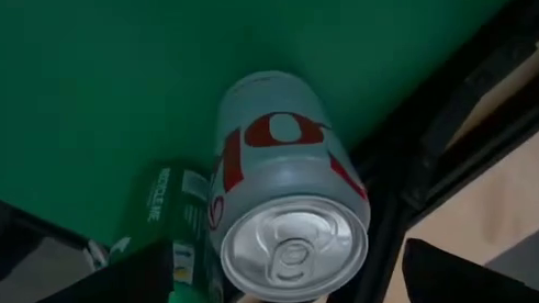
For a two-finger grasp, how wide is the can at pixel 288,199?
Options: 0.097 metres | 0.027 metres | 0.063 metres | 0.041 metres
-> 0.063 metres
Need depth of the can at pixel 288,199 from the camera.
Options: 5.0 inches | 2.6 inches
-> 5.0 inches
